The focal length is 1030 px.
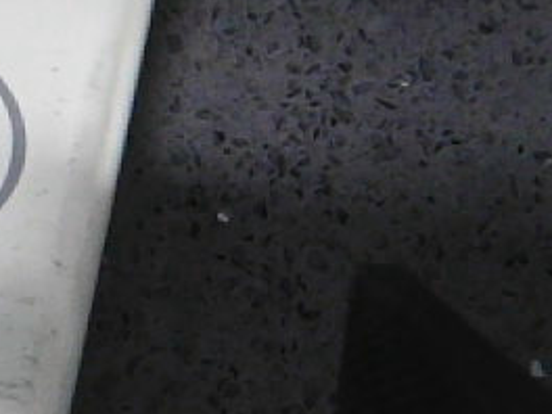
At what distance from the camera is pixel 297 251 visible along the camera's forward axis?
0.612 feet

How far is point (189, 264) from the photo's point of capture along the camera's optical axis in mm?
185

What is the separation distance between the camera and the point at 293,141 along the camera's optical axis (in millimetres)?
186

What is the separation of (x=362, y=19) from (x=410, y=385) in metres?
0.097

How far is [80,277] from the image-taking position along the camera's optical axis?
0.179 meters

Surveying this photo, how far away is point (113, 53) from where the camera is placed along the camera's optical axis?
0.587ft

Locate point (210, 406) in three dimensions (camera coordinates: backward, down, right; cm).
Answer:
(-18.6, 3.4, -1.2)

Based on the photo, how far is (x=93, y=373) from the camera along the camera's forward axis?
183mm

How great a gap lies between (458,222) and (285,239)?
0.030 m

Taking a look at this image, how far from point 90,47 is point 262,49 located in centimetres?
3.1

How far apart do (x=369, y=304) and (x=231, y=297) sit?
7.4cm

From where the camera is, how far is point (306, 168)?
0.611ft

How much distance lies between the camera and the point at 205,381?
0.609 ft

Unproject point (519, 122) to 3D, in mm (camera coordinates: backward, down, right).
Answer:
(-189, -15, 42)

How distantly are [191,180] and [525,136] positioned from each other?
58mm

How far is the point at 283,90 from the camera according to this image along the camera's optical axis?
18.5cm

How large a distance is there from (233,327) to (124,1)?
60 mm

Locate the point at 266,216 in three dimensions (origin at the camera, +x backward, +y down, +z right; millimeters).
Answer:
(-186, 2, -2)
